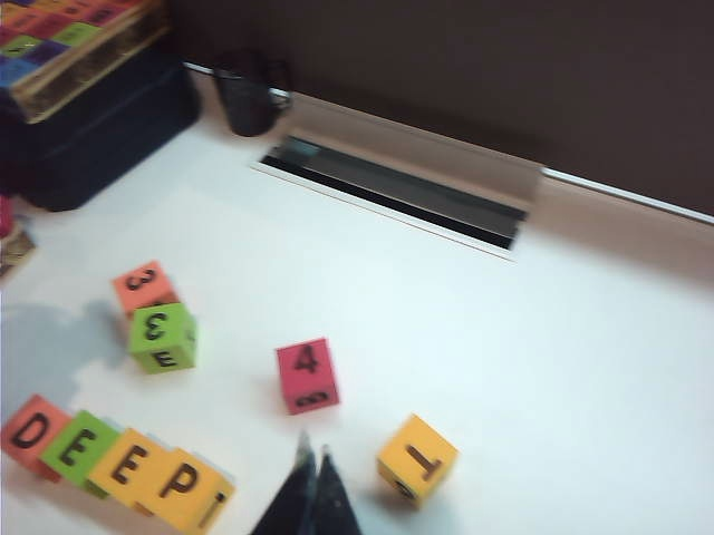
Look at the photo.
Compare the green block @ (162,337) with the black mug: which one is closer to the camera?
green block
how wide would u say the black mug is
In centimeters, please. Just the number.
10.7
